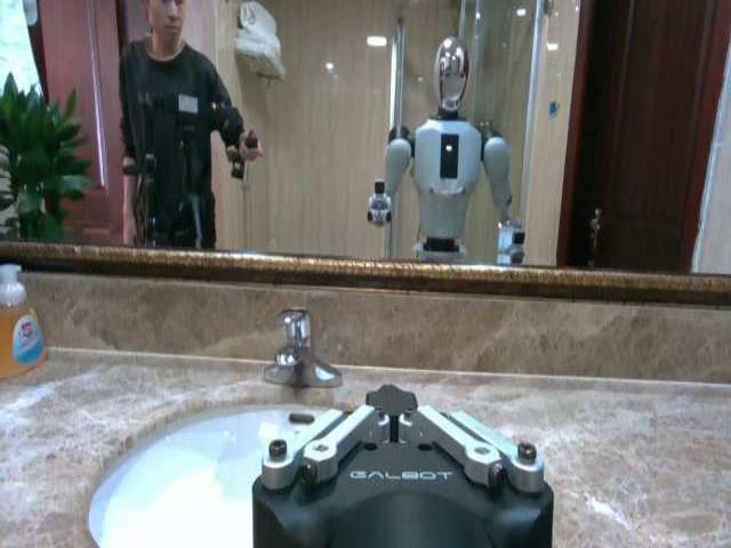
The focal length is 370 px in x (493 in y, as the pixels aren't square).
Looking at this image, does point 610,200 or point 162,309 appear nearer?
point 162,309

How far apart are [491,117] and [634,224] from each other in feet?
4.992

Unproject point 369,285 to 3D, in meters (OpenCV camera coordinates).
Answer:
(0.000, 0.017, 0.765)

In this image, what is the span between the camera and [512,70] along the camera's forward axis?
2.609 metres

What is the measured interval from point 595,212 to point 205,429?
181.7 centimetres

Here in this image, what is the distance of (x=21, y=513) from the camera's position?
448 mm

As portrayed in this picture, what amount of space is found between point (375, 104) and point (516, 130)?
1.027 meters

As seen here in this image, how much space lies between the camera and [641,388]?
739 millimetres

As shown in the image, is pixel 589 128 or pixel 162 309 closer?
pixel 162 309

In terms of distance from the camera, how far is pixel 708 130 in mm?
1182

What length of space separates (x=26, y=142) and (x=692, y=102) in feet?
6.609

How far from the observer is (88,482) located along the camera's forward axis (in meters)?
0.493

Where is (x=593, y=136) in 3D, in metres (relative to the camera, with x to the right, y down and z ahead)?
(1.068, -0.495, 1.751)

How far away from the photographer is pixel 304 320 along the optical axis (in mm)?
673

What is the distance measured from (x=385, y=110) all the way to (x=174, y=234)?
71.37 inches

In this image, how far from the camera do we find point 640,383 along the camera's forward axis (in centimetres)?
75.7

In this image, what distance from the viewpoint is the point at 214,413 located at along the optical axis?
66.0 centimetres

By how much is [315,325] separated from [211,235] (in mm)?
934

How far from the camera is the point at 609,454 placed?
1.837 feet

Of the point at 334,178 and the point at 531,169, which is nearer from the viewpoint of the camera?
the point at 531,169

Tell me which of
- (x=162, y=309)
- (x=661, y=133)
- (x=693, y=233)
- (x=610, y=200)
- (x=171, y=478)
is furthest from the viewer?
(x=610, y=200)

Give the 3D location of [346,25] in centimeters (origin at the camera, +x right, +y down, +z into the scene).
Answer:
(-16.9, -138.6, 273.1)

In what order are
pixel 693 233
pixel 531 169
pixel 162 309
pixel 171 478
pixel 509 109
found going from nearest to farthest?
pixel 171 478 → pixel 162 309 → pixel 693 233 → pixel 531 169 → pixel 509 109
